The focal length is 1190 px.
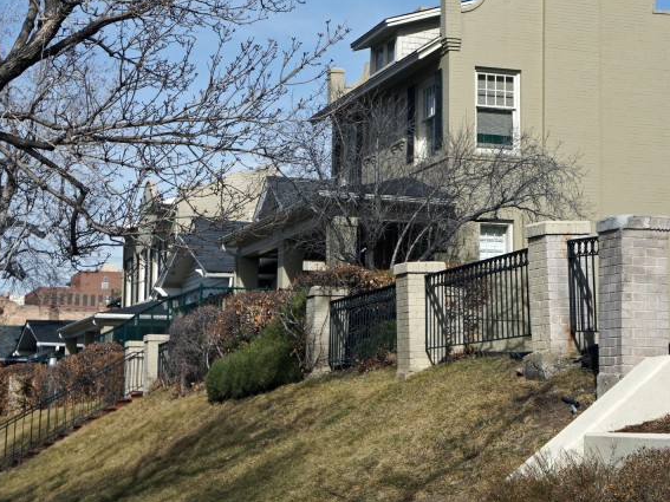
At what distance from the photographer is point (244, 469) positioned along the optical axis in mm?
15319

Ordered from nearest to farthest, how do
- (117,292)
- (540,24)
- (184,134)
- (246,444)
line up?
(184,134)
(246,444)
(540,24)
(117,292)

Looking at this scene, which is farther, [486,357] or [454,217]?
[454,217]

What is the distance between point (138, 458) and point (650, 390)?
421 inches

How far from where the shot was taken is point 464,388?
46.2 feet

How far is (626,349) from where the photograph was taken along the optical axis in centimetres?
1180

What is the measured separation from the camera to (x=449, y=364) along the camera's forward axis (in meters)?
15.8

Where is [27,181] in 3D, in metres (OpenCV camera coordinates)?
(-2.51, -0.57, 9.73)

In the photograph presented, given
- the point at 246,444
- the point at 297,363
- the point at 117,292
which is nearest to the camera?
the point at 246,444

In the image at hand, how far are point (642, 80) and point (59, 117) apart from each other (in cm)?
1978

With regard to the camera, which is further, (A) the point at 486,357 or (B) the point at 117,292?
(B) the point at 117,292

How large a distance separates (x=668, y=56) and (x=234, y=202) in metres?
19.8

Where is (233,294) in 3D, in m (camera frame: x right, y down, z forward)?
(-2.02, 0.87, 23.74)

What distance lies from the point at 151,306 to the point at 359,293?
13.3 meters

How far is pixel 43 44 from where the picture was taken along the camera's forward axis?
30.0 feet

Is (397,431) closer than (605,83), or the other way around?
(397,431)

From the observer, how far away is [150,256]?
34.7ft

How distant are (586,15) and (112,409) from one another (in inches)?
539

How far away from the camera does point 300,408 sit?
56.7 feet

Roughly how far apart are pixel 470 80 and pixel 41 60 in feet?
53.3

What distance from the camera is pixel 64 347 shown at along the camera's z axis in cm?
5381

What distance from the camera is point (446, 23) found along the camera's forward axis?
25.0 metres

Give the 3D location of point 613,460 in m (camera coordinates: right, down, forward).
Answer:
(2.35, 1.77, 10.11)
